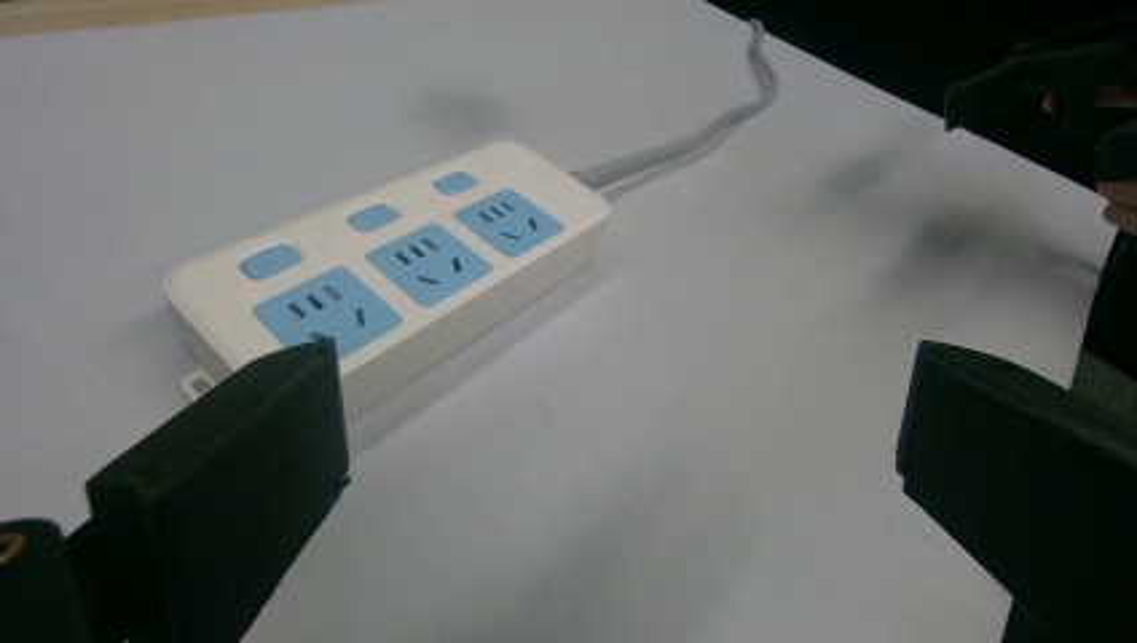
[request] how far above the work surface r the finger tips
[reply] 9.3 centimetres
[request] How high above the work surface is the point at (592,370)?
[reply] 0.0 centimetres
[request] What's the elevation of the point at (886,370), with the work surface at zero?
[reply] 0.0 centimetres
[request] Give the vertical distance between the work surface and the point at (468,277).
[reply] 2.9 centimetres
